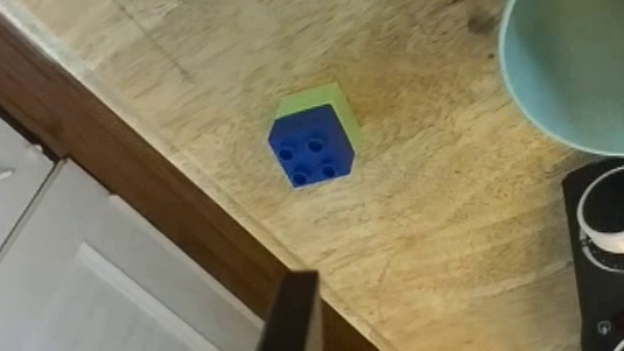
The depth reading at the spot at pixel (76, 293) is 73 inches.
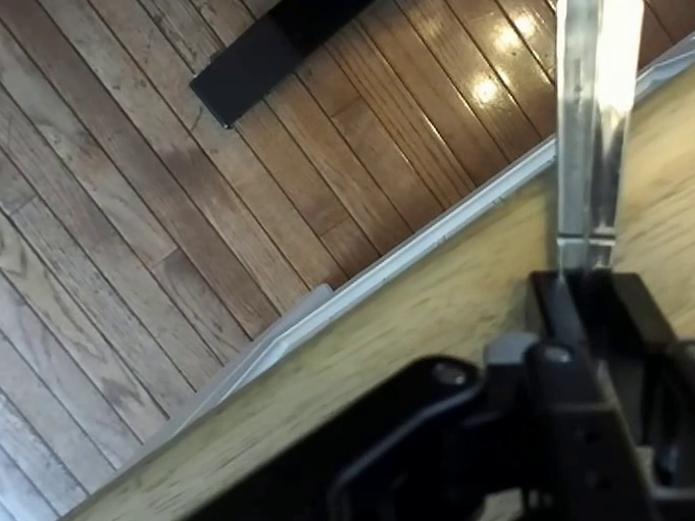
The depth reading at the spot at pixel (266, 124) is 43 inches.
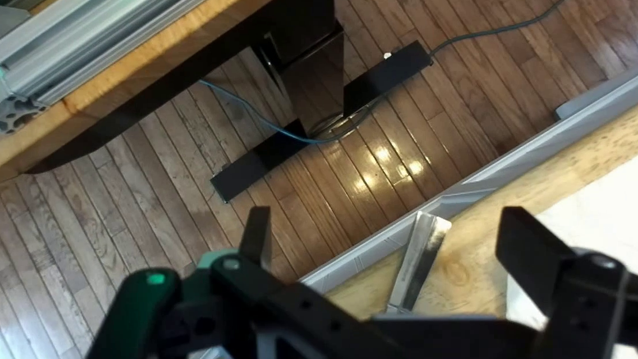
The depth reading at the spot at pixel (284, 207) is 46 inches.
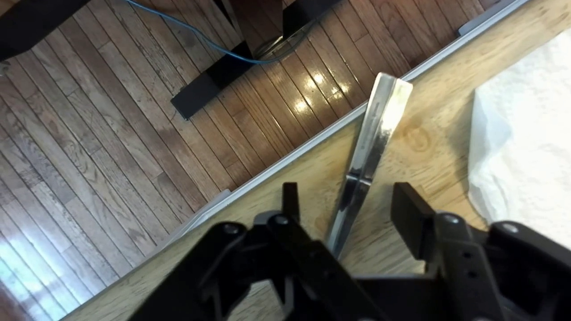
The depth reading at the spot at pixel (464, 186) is 7 inches.
